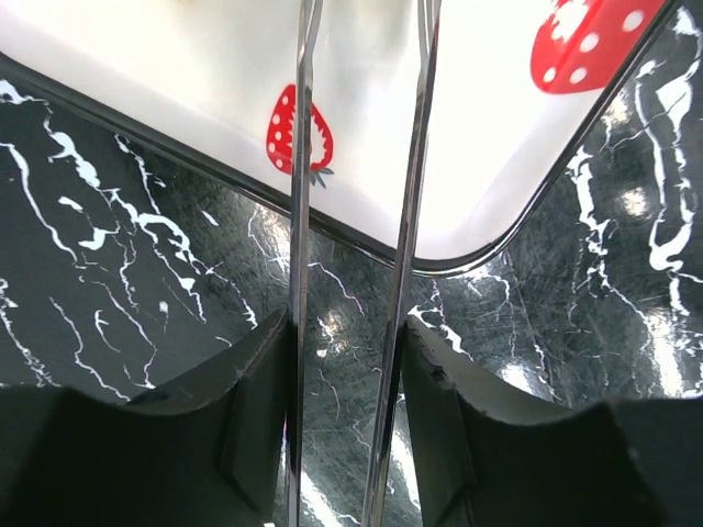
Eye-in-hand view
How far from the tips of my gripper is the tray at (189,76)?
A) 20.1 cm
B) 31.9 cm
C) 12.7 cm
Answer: C
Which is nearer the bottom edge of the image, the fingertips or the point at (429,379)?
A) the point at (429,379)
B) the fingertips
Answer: A
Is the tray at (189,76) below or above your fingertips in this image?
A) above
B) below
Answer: A
